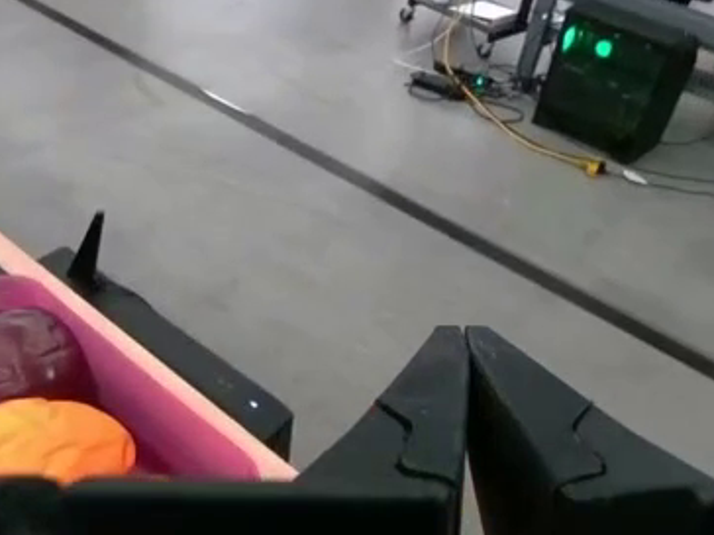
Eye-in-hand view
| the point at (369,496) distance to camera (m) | 0.03 |
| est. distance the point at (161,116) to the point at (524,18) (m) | 1.87 |
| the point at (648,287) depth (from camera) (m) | 1.93 |
